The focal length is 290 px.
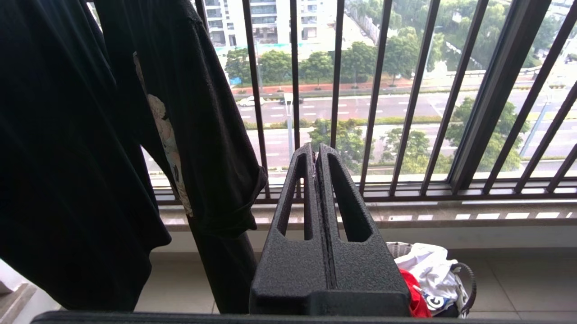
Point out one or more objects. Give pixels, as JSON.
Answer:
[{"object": "garment", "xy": [415, 293]}]

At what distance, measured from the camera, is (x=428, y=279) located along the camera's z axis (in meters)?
0.88

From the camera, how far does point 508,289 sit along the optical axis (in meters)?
1.17

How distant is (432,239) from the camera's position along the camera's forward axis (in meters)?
1.21

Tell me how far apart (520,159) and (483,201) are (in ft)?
0.68

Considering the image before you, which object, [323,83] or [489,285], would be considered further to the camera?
[489,285]

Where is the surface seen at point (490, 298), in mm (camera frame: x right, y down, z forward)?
(804, 533, 1151)

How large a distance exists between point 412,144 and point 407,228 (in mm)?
340

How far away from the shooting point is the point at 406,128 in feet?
3.29

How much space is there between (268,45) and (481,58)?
25.30 inches

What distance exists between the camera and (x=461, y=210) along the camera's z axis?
1167mm

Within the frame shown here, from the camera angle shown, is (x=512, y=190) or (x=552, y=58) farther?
(x=512, y=190)

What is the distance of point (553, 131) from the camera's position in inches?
39.51

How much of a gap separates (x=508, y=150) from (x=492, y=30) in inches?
17.62

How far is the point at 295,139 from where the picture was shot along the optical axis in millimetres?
1041

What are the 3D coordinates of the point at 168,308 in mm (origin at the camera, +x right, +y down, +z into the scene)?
(-485, 589, 1196)

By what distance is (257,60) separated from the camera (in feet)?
2.87
